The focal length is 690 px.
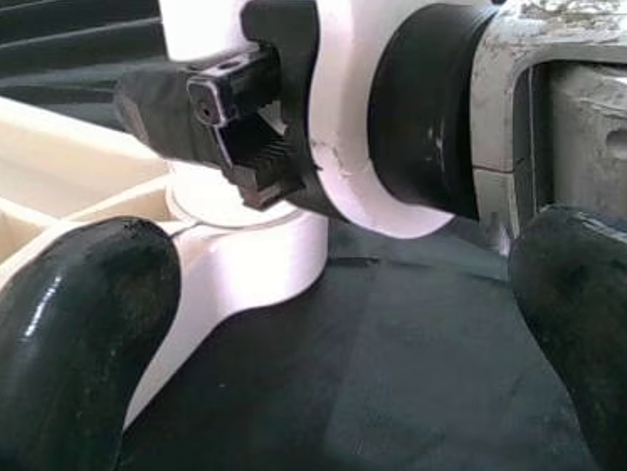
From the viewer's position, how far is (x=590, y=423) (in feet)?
0.268

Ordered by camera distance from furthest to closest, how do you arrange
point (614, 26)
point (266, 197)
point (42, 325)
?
1. point (266, 197)
2. point (614, 26)
3. point (42, 325)

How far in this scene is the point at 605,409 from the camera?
0.254 feet

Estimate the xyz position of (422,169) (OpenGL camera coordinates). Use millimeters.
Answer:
(20, 12, -126)

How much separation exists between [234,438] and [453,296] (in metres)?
0.100

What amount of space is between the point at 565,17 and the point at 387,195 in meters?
0.051

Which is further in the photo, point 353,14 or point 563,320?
point 353,14

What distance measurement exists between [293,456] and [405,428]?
0.037 meters

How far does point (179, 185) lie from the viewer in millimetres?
240

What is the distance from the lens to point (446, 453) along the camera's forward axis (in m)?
0.213

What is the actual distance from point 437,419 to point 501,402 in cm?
2.2

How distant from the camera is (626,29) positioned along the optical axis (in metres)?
0.100

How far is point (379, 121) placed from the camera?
0.130 m

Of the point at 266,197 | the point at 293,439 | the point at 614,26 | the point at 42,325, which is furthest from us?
the point at 293,439

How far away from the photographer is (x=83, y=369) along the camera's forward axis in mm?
69

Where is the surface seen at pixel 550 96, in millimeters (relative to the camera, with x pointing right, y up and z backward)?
(37, 22, -108)

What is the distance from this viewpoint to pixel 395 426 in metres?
0.222

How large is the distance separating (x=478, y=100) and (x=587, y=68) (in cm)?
1.8

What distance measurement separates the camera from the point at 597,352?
79 mm

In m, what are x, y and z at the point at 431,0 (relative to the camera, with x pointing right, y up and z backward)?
(0.023, 0.046, -0.134)

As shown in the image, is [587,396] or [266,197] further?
[266,197]

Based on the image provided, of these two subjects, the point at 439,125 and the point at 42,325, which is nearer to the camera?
the point at 42,325
